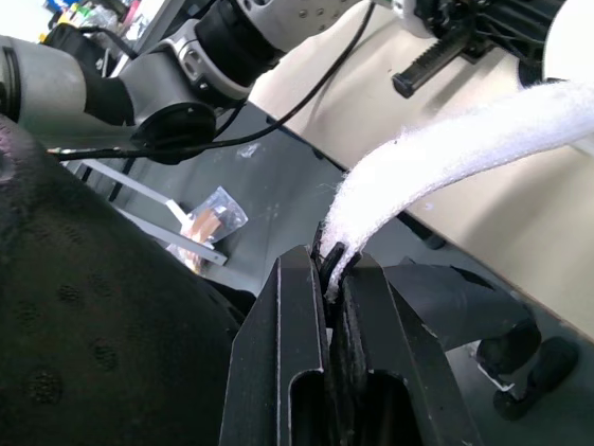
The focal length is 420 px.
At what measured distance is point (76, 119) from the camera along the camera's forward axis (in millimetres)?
262

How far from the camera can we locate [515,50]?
21.9 centimetres

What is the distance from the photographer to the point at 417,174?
0.08 metres

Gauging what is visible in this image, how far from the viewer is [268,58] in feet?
0.94

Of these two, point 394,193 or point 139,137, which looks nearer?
point 394,193

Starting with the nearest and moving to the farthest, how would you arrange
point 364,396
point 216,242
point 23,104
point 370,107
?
point 364,396 < point 23,104 < point 370,107 < point 216,242

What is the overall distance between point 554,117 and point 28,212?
0.18 m

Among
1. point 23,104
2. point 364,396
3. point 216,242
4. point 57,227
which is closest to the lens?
point 364,396

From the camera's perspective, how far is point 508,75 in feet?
0.79

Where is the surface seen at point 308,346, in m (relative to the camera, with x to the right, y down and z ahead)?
(0.002, 0.019, 0.063)

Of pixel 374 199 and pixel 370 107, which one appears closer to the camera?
pixel 374 199

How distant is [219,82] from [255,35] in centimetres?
4.2

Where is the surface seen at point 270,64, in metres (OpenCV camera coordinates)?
(-0.019, -0.113, 0.296)

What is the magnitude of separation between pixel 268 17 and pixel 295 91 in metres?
0.13

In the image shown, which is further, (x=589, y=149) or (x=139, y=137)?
(x=139, y=137)

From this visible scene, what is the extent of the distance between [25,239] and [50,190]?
3.4 cm

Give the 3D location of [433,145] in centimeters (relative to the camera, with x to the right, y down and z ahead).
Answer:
(2.6, -1.5, 7.8)

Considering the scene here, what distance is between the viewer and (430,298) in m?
0.41

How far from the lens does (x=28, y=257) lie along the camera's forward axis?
14.9 centimetres

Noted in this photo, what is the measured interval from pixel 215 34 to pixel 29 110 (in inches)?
4.92

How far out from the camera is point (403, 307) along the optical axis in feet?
0.24

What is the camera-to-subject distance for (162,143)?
304 millimetres
